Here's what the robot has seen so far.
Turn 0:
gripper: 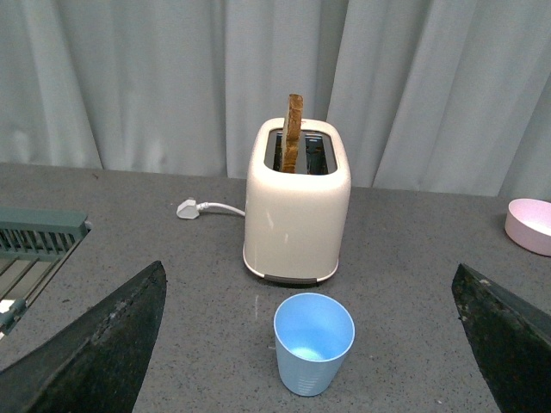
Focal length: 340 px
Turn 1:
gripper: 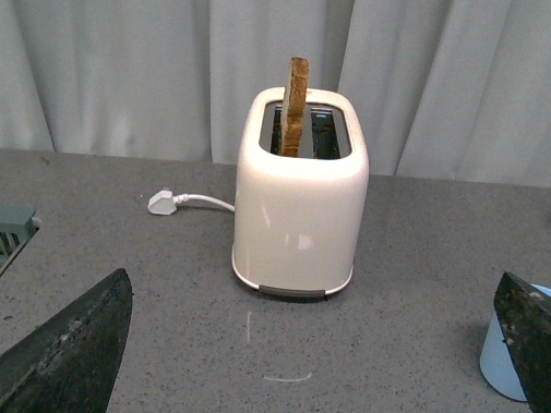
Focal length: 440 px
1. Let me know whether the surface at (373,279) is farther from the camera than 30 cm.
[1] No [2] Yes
2
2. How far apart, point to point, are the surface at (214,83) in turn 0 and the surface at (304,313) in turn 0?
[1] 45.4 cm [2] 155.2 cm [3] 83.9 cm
1
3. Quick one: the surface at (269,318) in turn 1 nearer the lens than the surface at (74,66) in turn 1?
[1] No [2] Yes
2
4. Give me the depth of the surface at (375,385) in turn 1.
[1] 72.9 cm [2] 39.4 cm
2
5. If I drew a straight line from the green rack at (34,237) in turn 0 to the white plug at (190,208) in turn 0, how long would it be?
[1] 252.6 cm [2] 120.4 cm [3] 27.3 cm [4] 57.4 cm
3
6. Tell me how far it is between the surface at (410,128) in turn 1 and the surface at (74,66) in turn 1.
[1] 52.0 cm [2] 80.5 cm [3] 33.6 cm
1
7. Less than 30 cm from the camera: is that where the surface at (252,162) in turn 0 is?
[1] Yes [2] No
2
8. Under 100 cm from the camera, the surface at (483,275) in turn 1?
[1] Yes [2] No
1
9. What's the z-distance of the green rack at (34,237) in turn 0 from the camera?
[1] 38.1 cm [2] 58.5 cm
2
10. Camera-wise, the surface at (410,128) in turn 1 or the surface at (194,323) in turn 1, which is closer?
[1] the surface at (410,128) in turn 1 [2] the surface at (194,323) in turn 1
2
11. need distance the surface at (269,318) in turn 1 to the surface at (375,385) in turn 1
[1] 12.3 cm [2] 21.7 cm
1
